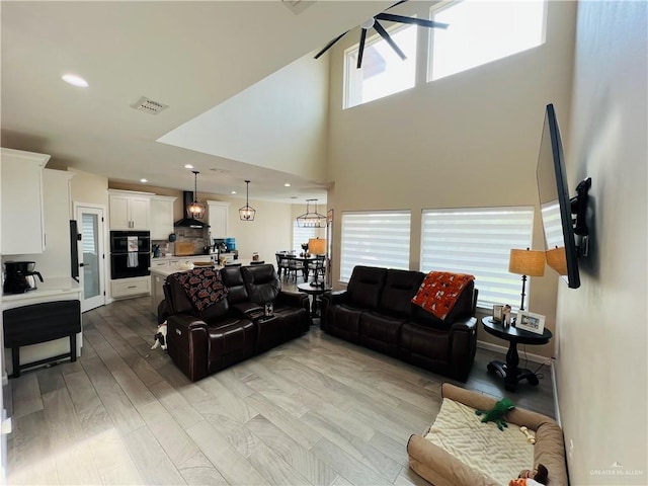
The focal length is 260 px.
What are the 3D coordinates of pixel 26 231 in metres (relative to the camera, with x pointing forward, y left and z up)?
(3.08, 3.47, 0.14)

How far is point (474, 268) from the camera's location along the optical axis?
152 inches

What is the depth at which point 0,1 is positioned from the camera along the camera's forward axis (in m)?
1.27

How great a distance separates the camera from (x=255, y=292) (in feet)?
13.3

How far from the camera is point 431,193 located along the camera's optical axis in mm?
4133

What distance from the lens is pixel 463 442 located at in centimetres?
196

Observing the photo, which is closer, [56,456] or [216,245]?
[56,456]

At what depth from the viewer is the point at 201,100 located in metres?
2.26

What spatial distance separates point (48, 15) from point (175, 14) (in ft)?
2.18

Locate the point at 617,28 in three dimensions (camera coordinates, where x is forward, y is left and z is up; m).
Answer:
(1.17, -1.30, 0.95)

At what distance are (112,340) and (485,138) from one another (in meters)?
5.93

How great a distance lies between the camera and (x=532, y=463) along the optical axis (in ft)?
5.84

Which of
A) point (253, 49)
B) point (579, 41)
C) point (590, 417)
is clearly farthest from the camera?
point (579, 41)

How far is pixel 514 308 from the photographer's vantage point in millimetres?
3541

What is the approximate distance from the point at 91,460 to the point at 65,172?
4025mm

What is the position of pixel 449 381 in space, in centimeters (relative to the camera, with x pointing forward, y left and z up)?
(290, -137, -152)

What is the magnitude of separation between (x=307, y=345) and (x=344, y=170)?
10.7 ft

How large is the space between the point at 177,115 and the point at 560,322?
429 centimetres

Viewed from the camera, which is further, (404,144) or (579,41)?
(404,144)

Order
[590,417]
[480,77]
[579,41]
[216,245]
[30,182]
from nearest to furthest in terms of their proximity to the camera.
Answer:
[590,417] → [579,41] → [30,182] → [480,77] → [216,245]

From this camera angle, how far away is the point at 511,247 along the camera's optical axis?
351cm

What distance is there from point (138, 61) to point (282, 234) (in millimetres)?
8584

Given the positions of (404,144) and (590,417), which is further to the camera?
(404,144)
